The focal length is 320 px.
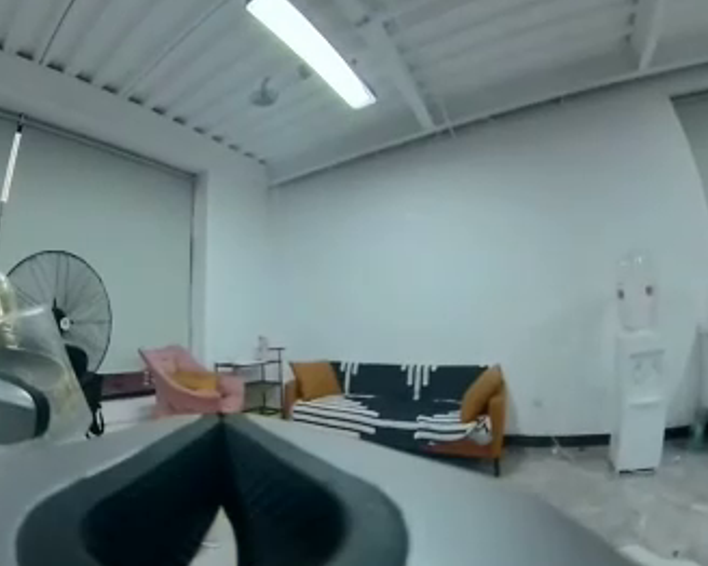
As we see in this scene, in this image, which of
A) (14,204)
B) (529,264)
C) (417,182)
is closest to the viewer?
(14,204)

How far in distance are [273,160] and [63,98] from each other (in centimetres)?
237.1

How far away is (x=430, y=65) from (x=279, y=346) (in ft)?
9.458

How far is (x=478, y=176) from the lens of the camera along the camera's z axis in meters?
2.929

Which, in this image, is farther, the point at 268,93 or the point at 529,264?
the point at 529,264

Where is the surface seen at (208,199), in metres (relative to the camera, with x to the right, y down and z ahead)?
(-1.356, -0.801, 2.821)

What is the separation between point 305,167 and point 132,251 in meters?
2.041

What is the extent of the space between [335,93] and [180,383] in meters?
2.648

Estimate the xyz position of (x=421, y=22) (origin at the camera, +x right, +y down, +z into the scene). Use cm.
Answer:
(57.7, -167.1, 188.2)

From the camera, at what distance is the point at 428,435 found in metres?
2.229

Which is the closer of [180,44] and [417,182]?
[180,44]

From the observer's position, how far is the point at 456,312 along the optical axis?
9.639 feet

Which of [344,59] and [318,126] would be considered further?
[318,126]

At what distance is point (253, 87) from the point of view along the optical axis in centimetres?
223.6

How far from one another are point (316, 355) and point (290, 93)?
2504 millimetres

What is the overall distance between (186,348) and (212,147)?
6.684 ft

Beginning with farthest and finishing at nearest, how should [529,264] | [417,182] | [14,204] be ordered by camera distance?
[417,182], [529,264], [14,204]

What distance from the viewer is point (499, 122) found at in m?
2.856

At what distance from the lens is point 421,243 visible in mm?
3094

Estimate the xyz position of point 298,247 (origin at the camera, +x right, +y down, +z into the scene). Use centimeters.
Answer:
(-58.9, -38.9, 356.3)

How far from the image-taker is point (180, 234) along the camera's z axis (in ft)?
8.972

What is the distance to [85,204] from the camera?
6.141 ft

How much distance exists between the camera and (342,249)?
11.094ft
